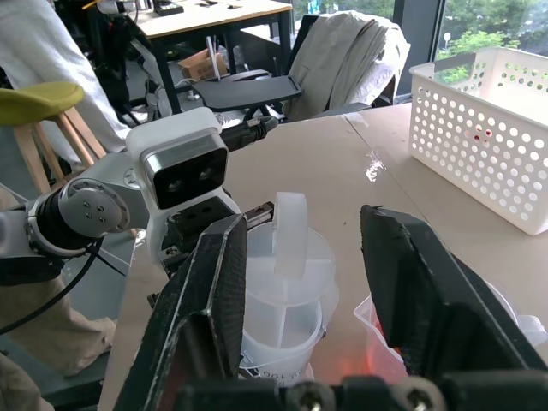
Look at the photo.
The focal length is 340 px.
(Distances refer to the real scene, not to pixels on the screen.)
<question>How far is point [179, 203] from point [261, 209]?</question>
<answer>5.2 cm.</answer>
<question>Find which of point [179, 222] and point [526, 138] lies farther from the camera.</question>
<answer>Point [526, 138].</answer>
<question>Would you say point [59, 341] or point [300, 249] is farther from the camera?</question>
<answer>Point [59, 341].</answer>
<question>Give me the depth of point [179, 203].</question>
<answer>19.0 cm.</answer>
